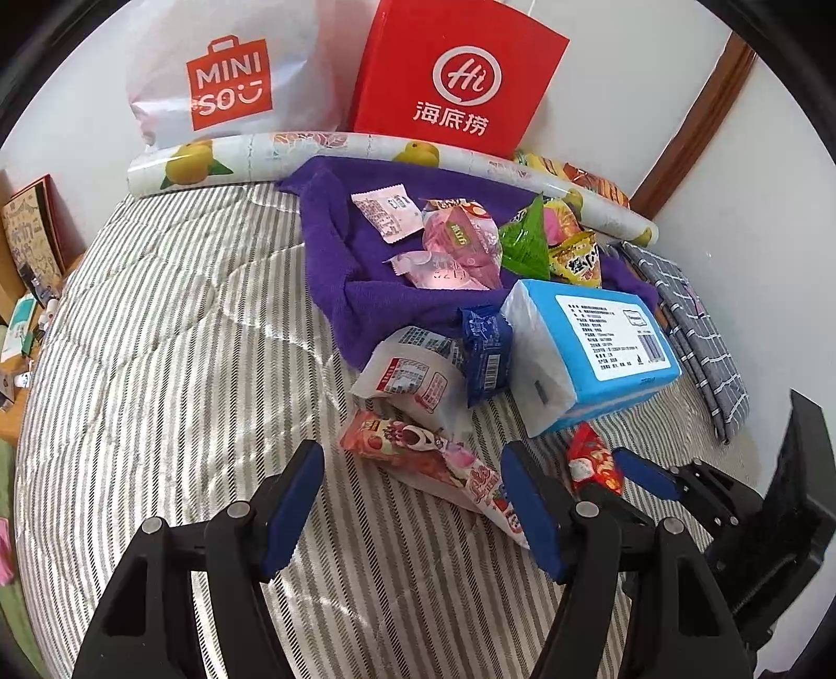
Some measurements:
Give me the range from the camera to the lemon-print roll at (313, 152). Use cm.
Around 26.1 cm.
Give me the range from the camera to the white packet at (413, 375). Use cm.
Around 17.0 cm.
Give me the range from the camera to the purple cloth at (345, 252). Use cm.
Around 19.0 cm.
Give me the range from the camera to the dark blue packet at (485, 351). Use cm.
Around 17.7 cm.
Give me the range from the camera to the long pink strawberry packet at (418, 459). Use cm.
Around 15.0 cm.
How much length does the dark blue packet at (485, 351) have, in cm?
I'd say 5.8 cm.
